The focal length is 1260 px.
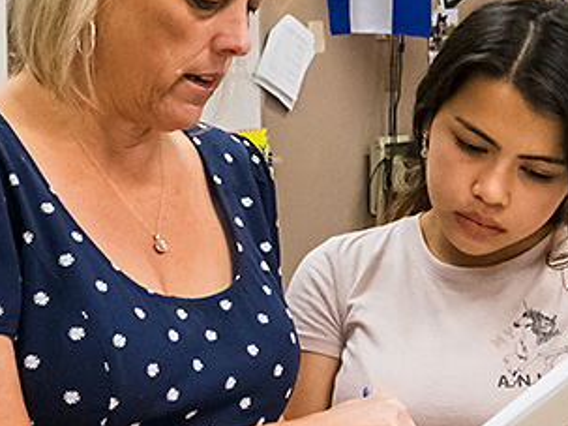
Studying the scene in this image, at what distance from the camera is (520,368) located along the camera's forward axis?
4.95ft

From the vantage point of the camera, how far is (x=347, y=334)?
1.63m

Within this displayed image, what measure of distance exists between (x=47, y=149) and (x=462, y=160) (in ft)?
2.01

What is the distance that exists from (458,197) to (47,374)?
68cm

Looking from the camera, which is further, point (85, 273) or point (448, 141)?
point (448, 141)

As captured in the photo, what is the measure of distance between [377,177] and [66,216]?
13.8 feet

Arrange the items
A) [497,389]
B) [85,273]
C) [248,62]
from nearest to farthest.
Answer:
1. [85,273]
2. [497,389]
3. [248,62]

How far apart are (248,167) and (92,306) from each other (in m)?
0.36

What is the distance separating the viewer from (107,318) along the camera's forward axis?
3.42 ft

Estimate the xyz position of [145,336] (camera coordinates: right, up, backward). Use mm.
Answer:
(-116, -103, -1059)

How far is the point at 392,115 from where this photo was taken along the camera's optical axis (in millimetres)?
5343

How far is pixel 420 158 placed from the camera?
1.74 m

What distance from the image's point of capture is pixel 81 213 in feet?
3.59

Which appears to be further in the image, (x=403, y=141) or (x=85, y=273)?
(x=403, y=141)

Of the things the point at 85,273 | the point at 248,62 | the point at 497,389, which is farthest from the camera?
the point at 248,62

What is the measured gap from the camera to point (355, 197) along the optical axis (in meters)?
5.24

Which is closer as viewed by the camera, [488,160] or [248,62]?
[488,160]

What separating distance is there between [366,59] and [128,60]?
419 cm

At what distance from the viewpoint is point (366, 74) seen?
524cm

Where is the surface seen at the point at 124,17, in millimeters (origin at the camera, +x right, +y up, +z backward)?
(-137, 167, -1082)

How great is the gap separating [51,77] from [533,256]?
724 mm

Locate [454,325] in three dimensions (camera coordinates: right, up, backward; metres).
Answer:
(0.21, -0.14, -1.56)

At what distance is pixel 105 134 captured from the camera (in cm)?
116
